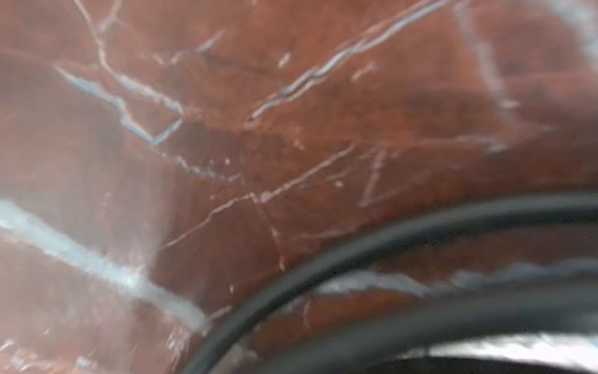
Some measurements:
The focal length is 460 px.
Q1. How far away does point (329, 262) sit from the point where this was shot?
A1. Depth: 3.6 inches.

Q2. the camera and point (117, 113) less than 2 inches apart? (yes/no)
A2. No

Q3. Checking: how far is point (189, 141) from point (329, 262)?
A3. Approximately 1.4 inches.

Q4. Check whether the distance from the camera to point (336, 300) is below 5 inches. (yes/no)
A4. Yes

